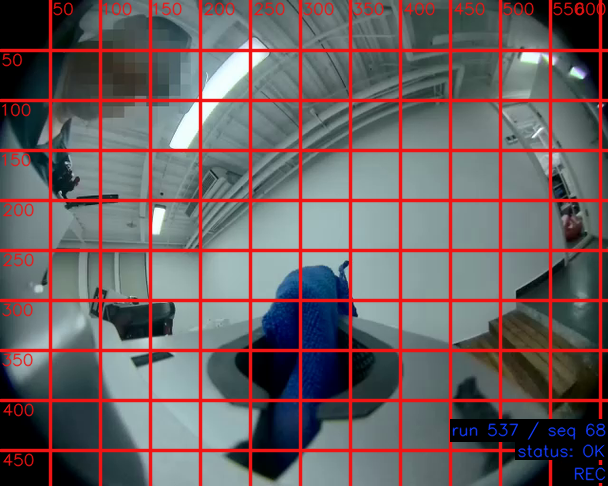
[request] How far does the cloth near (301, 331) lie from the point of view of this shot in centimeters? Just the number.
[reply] 6.8
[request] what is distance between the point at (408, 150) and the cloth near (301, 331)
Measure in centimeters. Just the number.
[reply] 167.6
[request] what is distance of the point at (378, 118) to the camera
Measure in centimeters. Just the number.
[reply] 106.6
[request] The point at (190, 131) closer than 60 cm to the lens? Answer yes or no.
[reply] no
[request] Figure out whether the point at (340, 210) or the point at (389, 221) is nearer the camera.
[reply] point at (389, 221)
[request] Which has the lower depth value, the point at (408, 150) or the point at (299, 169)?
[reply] point at (408, 150)
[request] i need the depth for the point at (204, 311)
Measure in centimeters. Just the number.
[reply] 289.5
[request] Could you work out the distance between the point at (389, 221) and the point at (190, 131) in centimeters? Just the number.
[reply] 188.9
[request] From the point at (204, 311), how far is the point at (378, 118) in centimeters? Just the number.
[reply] 471.0
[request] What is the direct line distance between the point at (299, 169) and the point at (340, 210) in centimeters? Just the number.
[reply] 81.0
